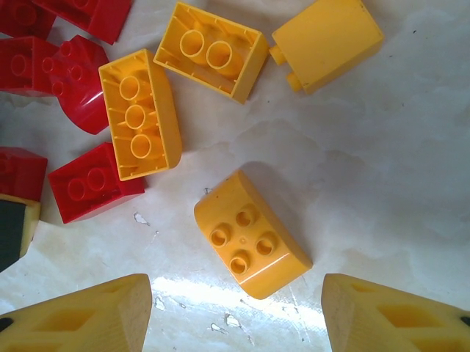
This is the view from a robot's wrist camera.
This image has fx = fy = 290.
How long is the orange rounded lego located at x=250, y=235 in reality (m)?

0.060 m

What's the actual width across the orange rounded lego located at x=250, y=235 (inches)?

1.3 in

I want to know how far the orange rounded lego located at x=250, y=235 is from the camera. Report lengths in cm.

13.7 cm

